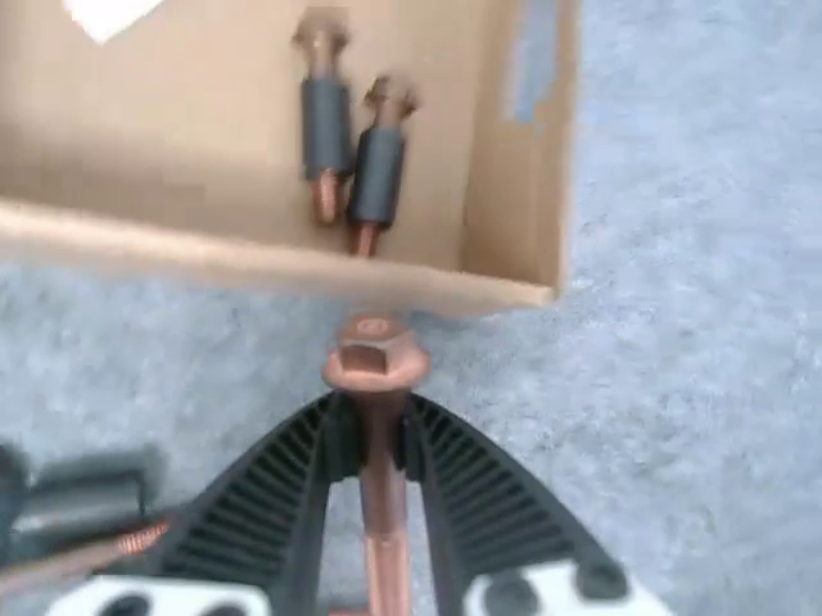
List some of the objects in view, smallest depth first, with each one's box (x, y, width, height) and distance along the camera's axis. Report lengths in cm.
- copper threaded rod: [357, 393, 53, 223]; 12.7 cm
- copper threaded rod: [0, 522, 168, 75]; 17.4 cm
- black cylinder: [12, 472, 134, 70]; 17.5 cm
- cardboard box: [0, 0, 577, 314]; 20.5 cm
- black cylinder: [302, 77, 51, 104]; 20.9 cm
- bolt with black sleeve: [294, 8, 59, 217]; 21.0 cm
- bolt with black sleeve: [347, 74, 72, 184]; 21.2 cm
- copper threaded rod: [312, 169, 28, 57]; 21.2 cm
- black cylinder: [347, 126, 58, 102]; 21.3 cm

